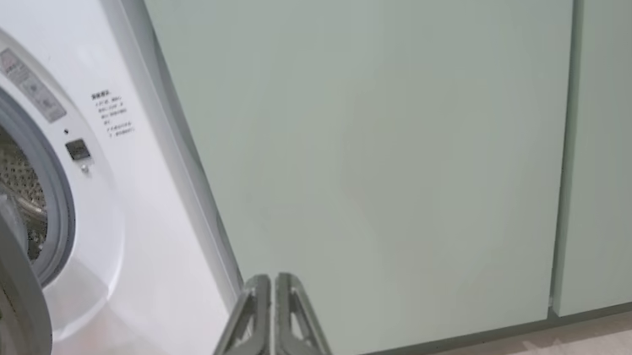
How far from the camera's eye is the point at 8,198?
50.5cm

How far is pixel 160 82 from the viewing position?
18.52 inches

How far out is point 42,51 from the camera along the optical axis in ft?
1.382

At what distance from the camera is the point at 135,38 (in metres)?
0.446

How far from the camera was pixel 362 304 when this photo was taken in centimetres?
58.9

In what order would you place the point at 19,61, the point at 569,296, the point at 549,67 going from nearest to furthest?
the point at 19,61, the point at 549,67, the point at 569,296

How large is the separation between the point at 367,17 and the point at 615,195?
395 mm

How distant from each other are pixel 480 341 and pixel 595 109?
1.194 feet

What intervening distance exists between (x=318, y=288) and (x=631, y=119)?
429 millimetres

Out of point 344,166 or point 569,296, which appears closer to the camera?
point 344,166

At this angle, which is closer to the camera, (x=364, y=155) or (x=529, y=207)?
(x=364, y=155)

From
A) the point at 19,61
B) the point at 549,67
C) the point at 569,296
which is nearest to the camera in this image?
the point at 19,61

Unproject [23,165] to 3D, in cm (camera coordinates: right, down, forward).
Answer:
(-37.5, -1.9, 50.4)

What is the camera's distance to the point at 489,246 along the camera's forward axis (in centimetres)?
57.6

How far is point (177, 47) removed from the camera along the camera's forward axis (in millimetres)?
450

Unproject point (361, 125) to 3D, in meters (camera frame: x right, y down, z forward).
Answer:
(0.051, -0.057, 0.499)

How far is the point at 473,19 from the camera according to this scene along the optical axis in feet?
1.561

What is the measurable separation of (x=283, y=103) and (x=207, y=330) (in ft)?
1.107

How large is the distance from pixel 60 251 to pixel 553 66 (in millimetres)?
641

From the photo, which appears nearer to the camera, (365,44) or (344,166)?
(365,44)

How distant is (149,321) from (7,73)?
354mm

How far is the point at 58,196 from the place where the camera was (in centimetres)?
49.2

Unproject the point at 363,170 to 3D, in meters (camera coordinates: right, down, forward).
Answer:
(0.058, -0.007, 0.519)
